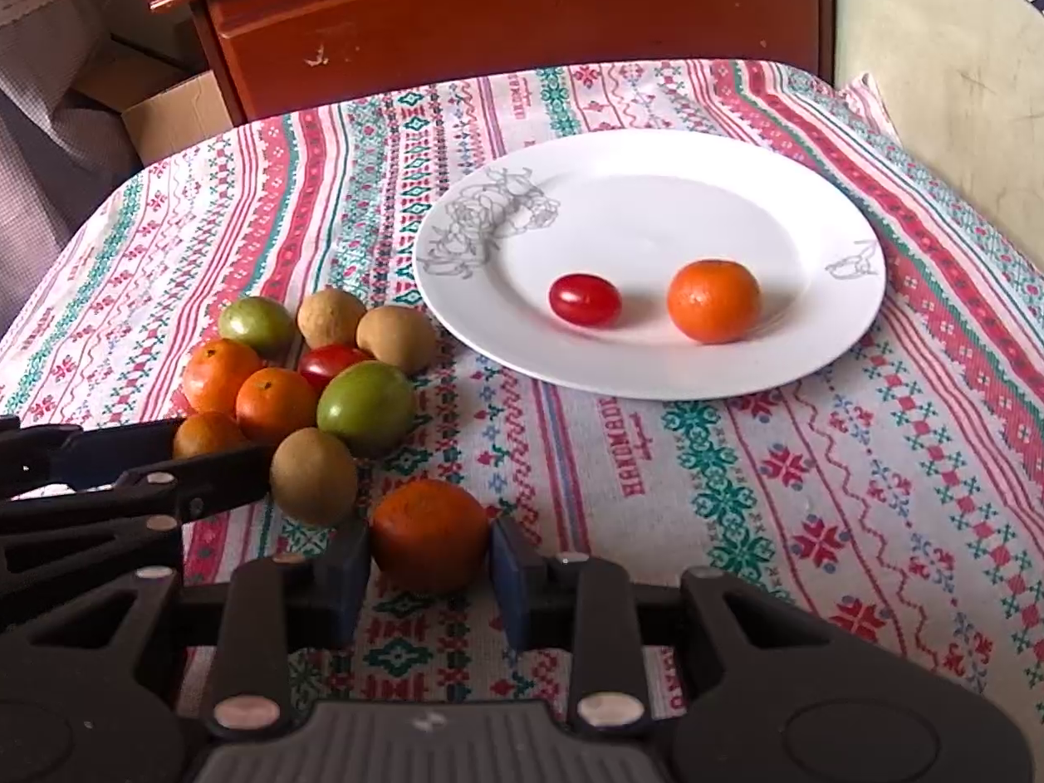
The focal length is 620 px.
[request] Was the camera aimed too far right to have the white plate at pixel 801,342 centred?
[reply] no
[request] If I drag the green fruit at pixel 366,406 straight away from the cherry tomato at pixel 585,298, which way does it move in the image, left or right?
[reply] left
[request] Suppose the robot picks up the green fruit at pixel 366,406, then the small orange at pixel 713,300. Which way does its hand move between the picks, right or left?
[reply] right
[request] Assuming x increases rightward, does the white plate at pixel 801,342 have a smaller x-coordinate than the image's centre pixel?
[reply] no
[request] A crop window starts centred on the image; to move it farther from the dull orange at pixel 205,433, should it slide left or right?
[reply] right
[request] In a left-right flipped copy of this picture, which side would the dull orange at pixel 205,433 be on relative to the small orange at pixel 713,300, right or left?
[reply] right
